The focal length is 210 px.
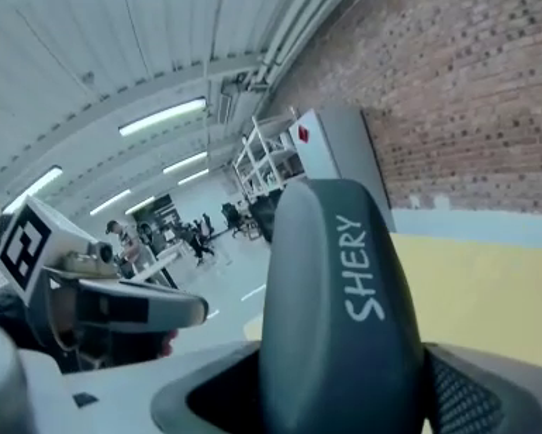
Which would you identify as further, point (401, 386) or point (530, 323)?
point (530, 323)

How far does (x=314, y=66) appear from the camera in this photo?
2.277 metres

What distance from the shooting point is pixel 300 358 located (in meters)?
0.061

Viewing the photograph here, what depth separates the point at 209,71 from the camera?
2.600 metres

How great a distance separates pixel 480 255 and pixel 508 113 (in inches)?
48.66

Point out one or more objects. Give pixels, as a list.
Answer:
- dark glasses case (339, 331)

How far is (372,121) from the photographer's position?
1835 millimetres

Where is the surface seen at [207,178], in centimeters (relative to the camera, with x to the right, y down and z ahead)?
(-159.5, -96.0, 553.7)

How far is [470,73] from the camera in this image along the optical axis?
836mm

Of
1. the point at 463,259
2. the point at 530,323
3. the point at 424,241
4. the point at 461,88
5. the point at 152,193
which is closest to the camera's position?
the point at 530,323

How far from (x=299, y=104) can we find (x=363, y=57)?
140.3 centimetres

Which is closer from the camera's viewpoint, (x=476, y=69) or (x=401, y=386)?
(x=401, y=386)

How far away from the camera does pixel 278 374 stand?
65 millimetres

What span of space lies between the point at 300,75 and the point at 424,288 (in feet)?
9.966

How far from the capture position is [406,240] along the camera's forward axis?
0.586 m

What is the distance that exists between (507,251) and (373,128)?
1.900 m

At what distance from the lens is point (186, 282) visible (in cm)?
441.2

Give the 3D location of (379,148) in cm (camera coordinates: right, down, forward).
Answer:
(103.5, -71.3, 188.9)
